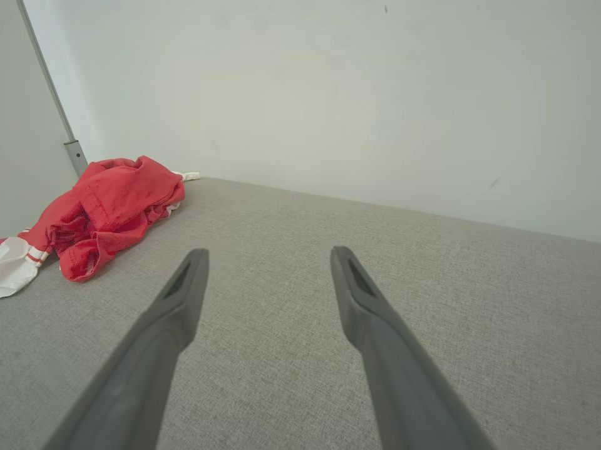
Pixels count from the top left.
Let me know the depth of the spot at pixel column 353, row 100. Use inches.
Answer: About 21.6 inches from the camera.
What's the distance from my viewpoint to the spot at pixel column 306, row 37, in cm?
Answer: Around 54.7 centimeters.
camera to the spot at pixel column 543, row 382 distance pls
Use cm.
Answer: That's 17.2 centimeters.
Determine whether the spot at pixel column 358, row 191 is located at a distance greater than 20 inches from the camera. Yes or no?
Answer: yes
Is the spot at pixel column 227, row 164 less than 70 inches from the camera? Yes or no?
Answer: yes
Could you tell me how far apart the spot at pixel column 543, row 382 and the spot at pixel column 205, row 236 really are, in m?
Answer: Around 0.318 meters.
